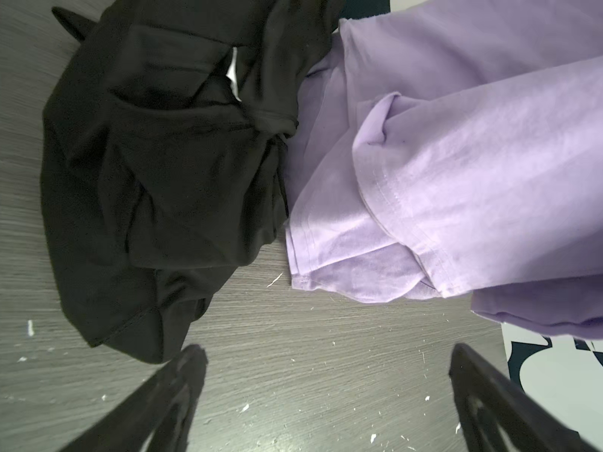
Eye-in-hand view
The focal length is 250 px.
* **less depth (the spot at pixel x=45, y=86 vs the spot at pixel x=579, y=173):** the spot at pixel x=579, y=173
